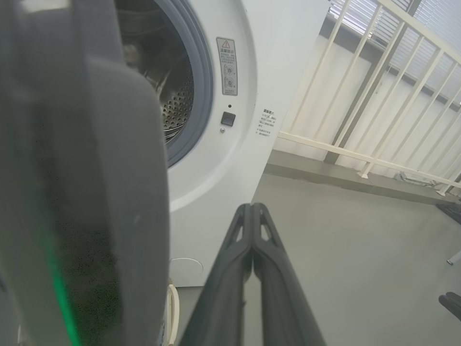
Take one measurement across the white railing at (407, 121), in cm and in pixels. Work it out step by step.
Actual size ≈ 75.1 cm
Edge pixels: (385, 166), (446, 43)
Size in the image = √((446 - 385)² + (166 - 43)²) = 137 px
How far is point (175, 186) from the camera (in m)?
0.434
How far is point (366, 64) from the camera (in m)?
1.305
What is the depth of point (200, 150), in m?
0.413
